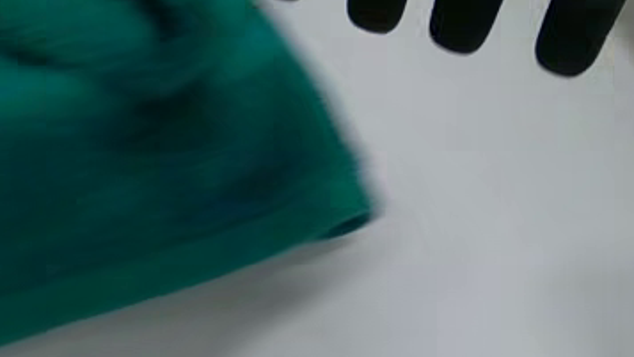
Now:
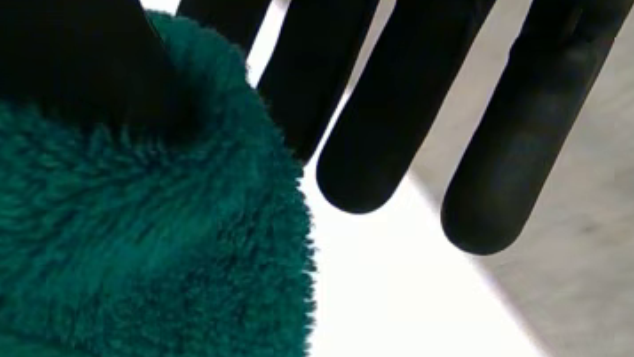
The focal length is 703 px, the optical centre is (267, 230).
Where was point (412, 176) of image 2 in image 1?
out of view
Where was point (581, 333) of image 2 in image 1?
out of view
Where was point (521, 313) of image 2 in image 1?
out of view
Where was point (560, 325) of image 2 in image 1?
out of view
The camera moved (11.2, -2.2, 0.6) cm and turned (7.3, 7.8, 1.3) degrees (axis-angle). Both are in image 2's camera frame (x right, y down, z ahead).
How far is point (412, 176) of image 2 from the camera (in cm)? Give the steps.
Same point in image 1: out of view, so can't triangulate
Depth by eye ≈ 71.1 cm
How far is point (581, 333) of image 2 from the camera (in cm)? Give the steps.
Same point in image 1: out of view, so can't triangulate
Depth by eye ≈ 66.3 cm
